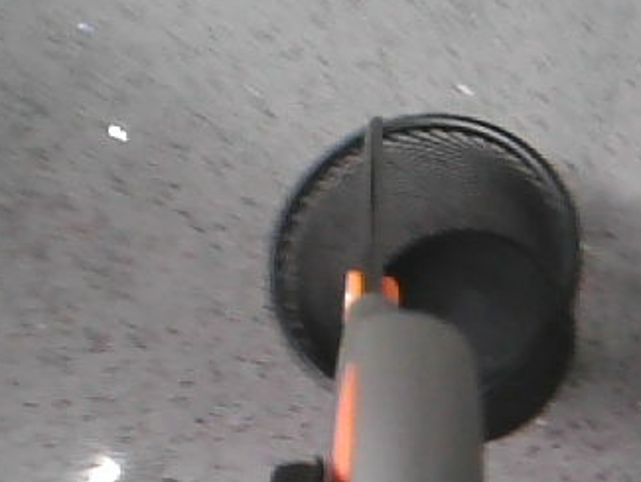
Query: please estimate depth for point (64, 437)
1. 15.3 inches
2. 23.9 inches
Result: 1. 15.3 inches
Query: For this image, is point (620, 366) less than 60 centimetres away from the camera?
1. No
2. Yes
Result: 2. Yes
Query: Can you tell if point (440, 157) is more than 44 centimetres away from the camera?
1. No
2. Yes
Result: 1. No
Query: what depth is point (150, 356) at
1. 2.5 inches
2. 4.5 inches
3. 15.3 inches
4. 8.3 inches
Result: 3. 15.3 inches
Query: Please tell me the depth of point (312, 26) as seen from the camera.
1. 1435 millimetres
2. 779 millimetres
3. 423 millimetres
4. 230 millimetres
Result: 3. 423 millimetres
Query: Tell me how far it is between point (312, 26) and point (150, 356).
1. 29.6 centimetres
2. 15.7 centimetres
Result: 2. 15.7 centimetres
